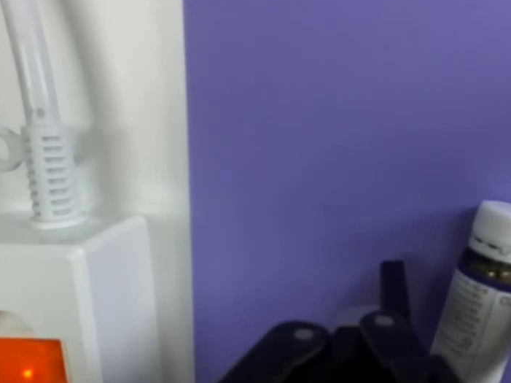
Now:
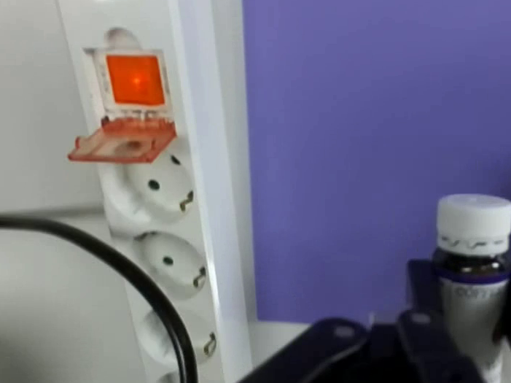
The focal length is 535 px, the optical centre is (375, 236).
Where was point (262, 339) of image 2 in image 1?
out of view
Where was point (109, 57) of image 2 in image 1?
out of view
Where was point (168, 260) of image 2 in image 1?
out of view
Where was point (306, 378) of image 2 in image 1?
on the gripper
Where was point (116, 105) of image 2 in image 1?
out of view
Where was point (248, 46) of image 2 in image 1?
[196, 296]
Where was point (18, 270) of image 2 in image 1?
out of view
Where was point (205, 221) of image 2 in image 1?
out of view
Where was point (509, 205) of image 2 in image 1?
moved
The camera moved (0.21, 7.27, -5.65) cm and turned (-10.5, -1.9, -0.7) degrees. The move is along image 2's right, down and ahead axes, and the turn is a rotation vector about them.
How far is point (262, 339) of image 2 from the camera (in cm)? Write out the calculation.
Same point in image 1: out of view, so can't triangulate
Depth by eye ≈ 32.2 cm
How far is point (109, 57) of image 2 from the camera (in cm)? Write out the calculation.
Same point in image 1: out of view, so can't triangulate
Depth by eye ≈ 21.5 cm
